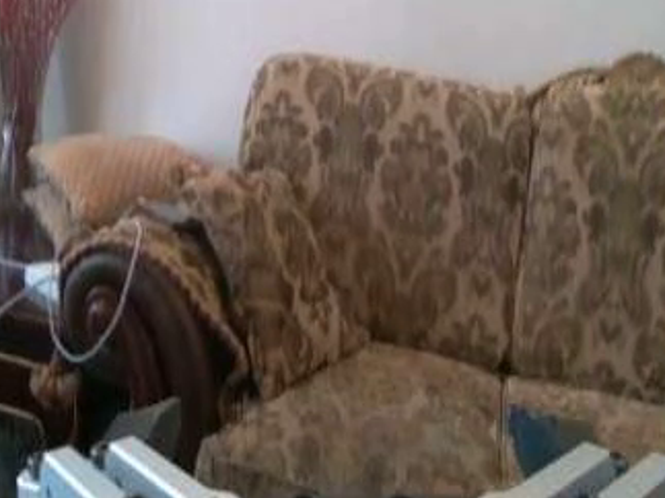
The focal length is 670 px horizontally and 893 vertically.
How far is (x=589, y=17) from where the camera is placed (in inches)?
72.57

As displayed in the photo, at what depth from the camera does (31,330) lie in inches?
54.61

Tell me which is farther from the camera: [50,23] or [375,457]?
[50,23]

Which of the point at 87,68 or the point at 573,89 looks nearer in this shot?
the point at 573,89

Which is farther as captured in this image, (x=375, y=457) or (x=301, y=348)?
(x=301, y=348)

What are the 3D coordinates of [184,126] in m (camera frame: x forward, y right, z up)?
(2.149, -0.485, 0.304)

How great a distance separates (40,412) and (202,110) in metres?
0.969

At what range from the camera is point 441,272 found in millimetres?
1663

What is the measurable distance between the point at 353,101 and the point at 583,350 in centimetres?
71.7

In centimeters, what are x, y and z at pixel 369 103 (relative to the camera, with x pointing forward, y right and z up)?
(171.5, 9.4, 28.4)

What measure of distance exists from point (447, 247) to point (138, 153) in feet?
2.805

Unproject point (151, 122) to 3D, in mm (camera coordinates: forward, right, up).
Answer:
(2177, -601, 318)

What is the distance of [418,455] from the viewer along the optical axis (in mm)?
1202

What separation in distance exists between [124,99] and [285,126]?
0.732m

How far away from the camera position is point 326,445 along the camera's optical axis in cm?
119.8

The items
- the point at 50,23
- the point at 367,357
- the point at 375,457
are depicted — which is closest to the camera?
the point at 375,457

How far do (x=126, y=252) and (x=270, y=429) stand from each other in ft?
1.201

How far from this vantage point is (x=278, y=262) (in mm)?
1393

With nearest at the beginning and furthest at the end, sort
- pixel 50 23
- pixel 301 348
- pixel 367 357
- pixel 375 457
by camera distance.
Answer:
pixel 375 457 → pixel 301 348 → pixel 367 357 → pixel 50 23

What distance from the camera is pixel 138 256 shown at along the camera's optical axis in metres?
1.233

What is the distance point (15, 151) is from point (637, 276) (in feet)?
5.916

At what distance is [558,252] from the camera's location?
162.3 centimetres

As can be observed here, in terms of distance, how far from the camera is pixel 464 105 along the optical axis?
1681 millimetres
